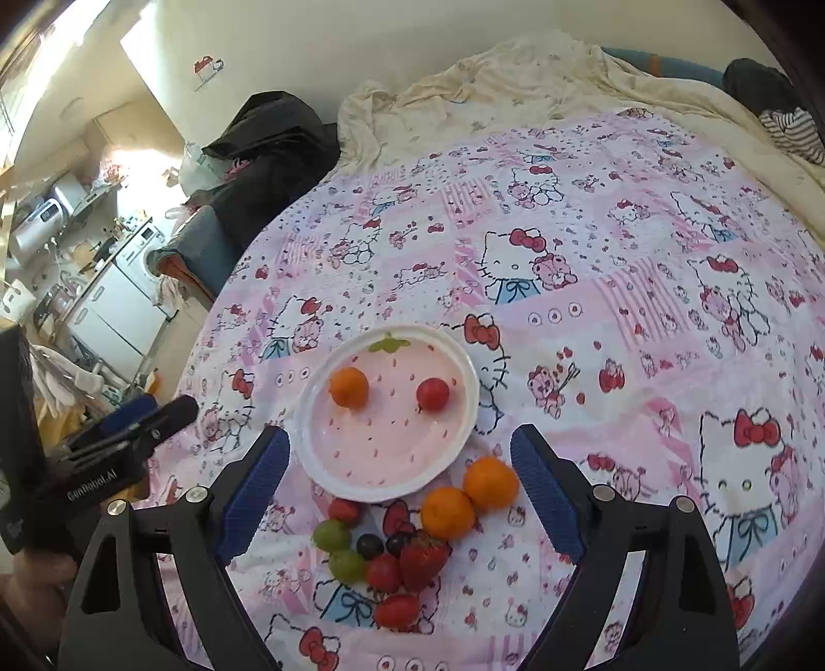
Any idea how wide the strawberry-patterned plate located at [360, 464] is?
That'd be about 19.6 centimetres.
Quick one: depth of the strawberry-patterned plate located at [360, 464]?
Looks like 29.8 centimetres.
